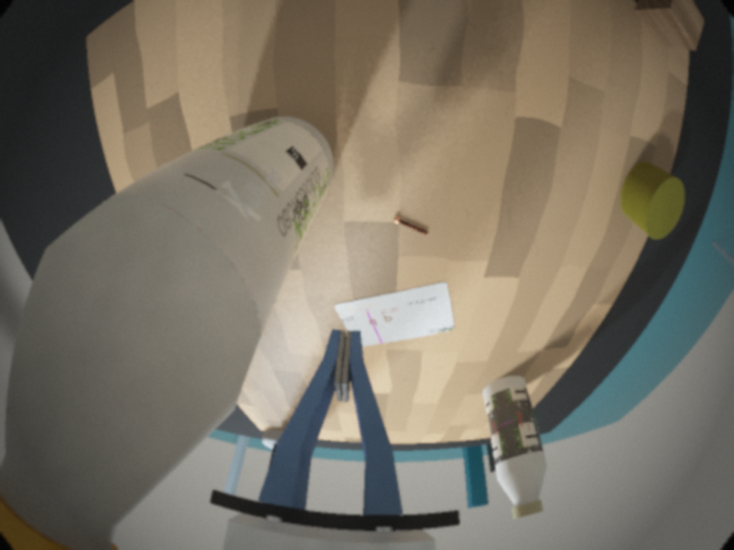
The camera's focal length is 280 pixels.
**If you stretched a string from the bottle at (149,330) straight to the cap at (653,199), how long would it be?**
23.0 centimeters

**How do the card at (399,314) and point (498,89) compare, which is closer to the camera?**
point (498,89)

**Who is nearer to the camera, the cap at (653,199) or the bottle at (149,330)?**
the bottle

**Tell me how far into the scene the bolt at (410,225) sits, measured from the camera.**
16.3 centimeters

